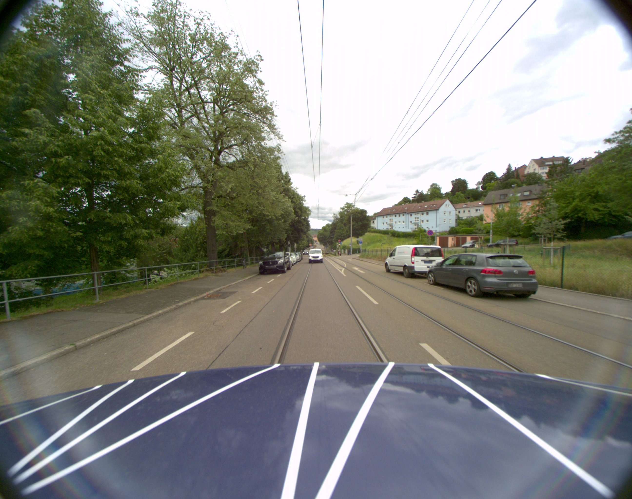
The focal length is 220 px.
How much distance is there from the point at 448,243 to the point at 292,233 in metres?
38.6

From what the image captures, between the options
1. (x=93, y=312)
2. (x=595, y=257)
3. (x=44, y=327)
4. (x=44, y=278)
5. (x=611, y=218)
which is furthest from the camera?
(x=611, y=218)

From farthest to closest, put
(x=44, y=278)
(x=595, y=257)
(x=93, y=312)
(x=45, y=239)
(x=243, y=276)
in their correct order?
(x=595, y=257) > (x=243, y=276) > (x=44, y=278) > (x=93, y=312) > (x=45, y=239)

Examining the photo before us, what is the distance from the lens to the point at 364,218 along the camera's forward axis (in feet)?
249

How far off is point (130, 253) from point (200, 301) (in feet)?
9.85

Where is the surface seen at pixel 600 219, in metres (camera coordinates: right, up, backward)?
(43.68, 4.98, -34.22)

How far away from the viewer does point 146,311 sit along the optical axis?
6.54 meters

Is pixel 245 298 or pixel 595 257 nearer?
pixel 245 298

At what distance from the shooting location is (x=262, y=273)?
1637 cm

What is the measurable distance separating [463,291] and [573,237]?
50197 mm

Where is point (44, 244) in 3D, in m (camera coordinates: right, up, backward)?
(-7.58, 0.21, -6.18)

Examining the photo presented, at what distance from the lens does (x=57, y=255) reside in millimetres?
7164

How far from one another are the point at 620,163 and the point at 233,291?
41182 millimetres

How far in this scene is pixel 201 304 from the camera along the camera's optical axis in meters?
7.94

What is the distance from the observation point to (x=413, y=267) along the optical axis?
38.6ft

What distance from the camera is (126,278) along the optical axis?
20.8 metres

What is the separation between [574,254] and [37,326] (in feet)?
149

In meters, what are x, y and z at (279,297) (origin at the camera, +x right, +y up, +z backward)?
(-1.43, -1.68, -8.30)

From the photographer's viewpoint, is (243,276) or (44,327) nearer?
(44,327)

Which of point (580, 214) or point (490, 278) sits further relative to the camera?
point (580, 214)

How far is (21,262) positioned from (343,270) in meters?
16.1

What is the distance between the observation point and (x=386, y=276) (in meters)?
14.3

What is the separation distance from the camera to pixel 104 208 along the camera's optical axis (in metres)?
7.24
